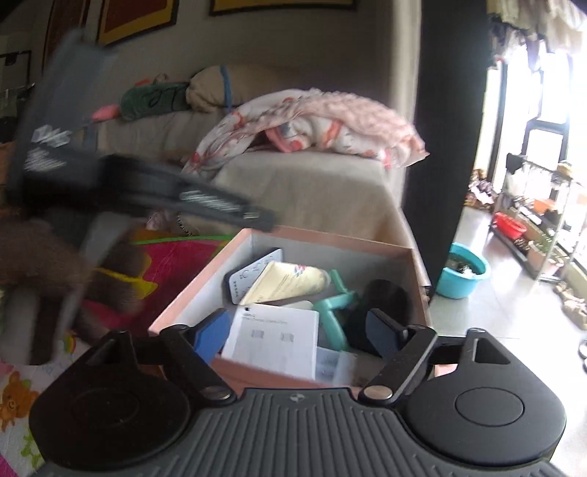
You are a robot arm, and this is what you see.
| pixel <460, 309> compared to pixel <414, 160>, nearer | pixel <414, 160> |
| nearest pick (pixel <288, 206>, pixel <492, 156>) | pixel <288, 206> |
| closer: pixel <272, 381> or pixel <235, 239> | pixel <272, 381> |
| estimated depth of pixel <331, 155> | 0.426m |
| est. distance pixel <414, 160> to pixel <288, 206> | 0.315m |
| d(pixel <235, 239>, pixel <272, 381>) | 0.177m |
